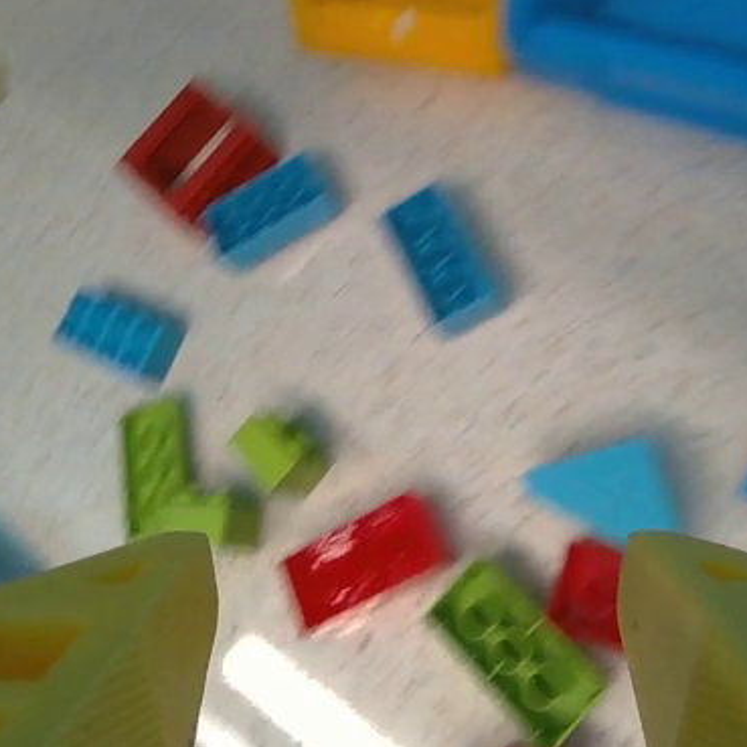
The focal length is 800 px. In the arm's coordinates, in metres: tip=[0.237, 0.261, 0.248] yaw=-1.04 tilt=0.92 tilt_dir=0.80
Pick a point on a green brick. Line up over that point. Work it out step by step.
Green brick: pixel (515, 648)
Where the gripper would land: (625, 605)
Offset right in the picture: about -0.039 m
Offset up in the picture: about -0.014 m
Picture right, in the arm's axes = (cos(yaw), sin(yaw)) = (cos(-1.04), sin(-1.04)) = (0.506, -0.862)
Picture up, in the arm's axes = (-sin(yaw), cos(yaw)) = (0.862, 0.506)
Move = offset right * picture right + offset up * picture up = -0.039 * (0.506, -0.862) + (-0.014) * (0.862, 0.506) = (-0.032, 0.027) m
New position = tip + move = (0.237, 0.261) + (-0.032, 0.027) = (0.205, 0.288) m
Length of the move = sqrt((-0.032)^2 + 0.027^2) = 0.042 m
Lined up already (within 0.02 m)? 0.042 >= 0.02, so no
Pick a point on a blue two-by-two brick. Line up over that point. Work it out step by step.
Blue two-by-two brick: pixel (462, 288)
Where the gripper would land: (625, 605)
Offset right in the picture: about -0.051 m
Offset up in the picture: about 0.127 m
Picture right, in the arm's axes = (cos(yaw), sin(yaw)) = (cos(-1.04), sin(-1.04)) = (0.506, -0.862)
Picture up, in the arm's axes = (-sin(yaw), cos(yaw)) = (0.862, 0.506)
Move = offset right * picture right + offset up * picture up = -0.051 * (0.506, -0.862) + 0.127 * (0.862, 0.506) = (0.084, 0.108) m
New position = tip + move = (0.237, 0.261) + (0.084, 0.108) = (0.321, 0.369) m
Length of the move = sqrt(0.084^2 + 0.108^2) = 0.137 m
Lined up already (within 0.02 m)? 0.137 >= 0.02, so no
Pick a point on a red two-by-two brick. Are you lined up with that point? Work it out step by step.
Red two-by-two brick: pixel (393, 543)
Where the gripper would land: (625, 605)
Offset right in the picture: about -0.084 m
Offset up in the picture: about 0.025 m
Picture right, in the arm's axes = (cos(yaw), sin(yaw)) = (cos(-1.04), sin(-1.04)) = (0.506, -0.862)
Picture up, in the arm's axes = (-sin(yaw), cos(yaw)) = (0.862, 0.506)
Move = offset right * picture right + offset up * picture up = -0.084 * (0.506, -0.862) + 0.025 * (0.862, 0.506) = (-0.021, 0.085) m
New position = tip + move = (0.237, 0.261) + (-0.021, 0.085) = (0.216, 0.346) m
Length of the move = sqrt((-0.021)^2 + 0.085^2) = 0.088 m
Lined up (within 0.02 m)? 0.088 >= 0.02, so no
